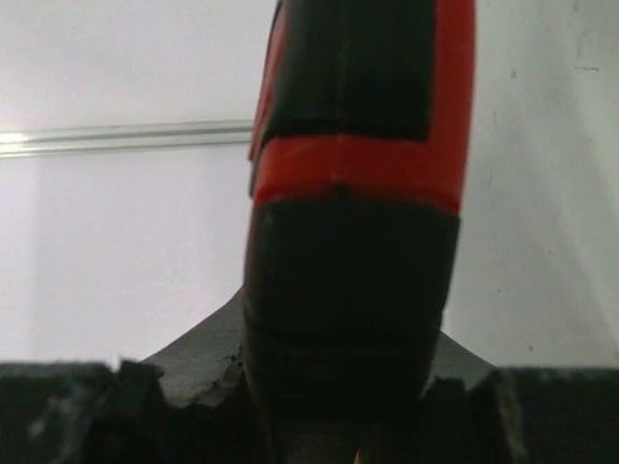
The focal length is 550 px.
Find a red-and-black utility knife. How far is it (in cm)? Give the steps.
Pixel: (359, 140)
Opposite edges: (252, 195), (458, 216)
Size in the image = sqrt((458 - 252)**2 + (216 - 195)**2) = 207 px
Real size ~ 1.9 cm
Depth = focal length * real size / size in the image = 550 * 1.9 / 207 = 5.0 cm
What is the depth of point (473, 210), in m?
0.321
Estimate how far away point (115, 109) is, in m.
0.770
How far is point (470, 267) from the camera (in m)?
0.329
